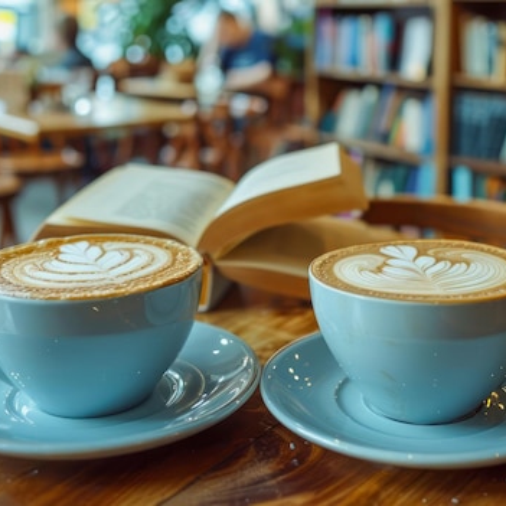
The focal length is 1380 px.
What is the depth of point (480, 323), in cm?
64.1
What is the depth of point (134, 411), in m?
0.68
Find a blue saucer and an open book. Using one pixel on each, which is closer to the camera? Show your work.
Blue saucer: pixel (126, 431), depth ~ 65.7 cm
Open book: pixel (232, 215), depth ~ 83.2 cm
Compare the depths: 65.7 < 83.2
Closer to the camera: blue saucer
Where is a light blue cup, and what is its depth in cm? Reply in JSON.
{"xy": [74, 342], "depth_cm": 64.5}
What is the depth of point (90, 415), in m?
0.68
